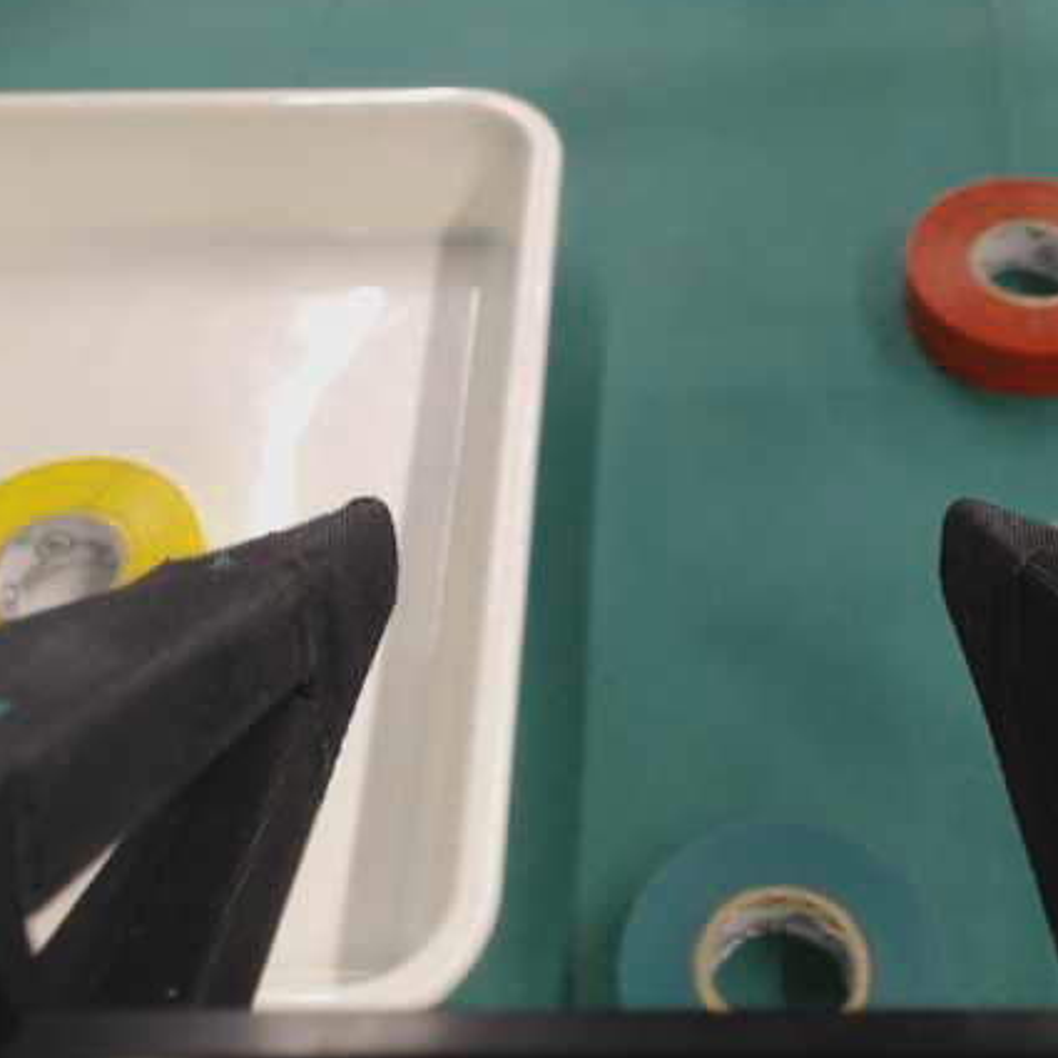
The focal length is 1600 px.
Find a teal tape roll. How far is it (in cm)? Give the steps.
Position in the image: (753, 882)
Endpoints: (631, 917), (927, 917)
Size in the image = 927 - 631 = 296 px
Actual size: about 6.6 cm
Distance from the camera = focal length * actual size / size in the image = 1600 * 6.6 / 296 = 35.7 cm
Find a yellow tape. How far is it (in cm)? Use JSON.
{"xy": [73, 529], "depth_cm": 42.8}
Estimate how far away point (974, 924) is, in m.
0.371
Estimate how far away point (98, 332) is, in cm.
49.8
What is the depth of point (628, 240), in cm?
52.0
